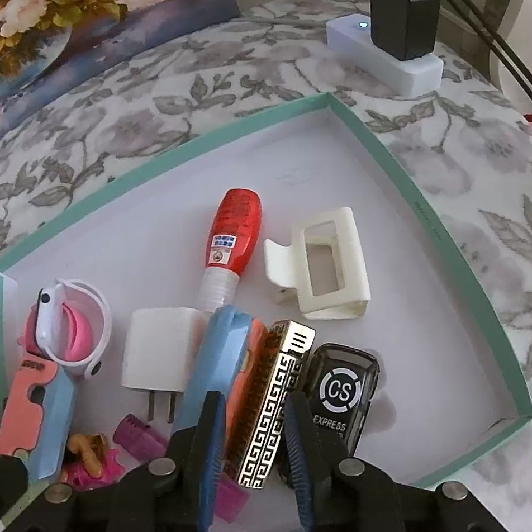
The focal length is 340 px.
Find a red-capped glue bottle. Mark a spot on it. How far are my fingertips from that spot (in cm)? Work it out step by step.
Where the fingertips would meet: at (251, 405), depth ≈ 12.9 cm
Red-capped glue bottle: at (232, 241), depth ≈ 18.4 cm
Forward = object depth − fingertip depth = 18.4 − 12.9 = 5.5 cm
Right of the fingertips ≈ -1.0 cm
Down from the fingertips ≈ -7.4 cm
Distance = √(forward² + right² + down²) = √(5.5² + (-1.0)² + (-7.4)²) = 9.3 cm
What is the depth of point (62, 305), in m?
0.20
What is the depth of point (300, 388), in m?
0.15
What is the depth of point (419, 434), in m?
0.15
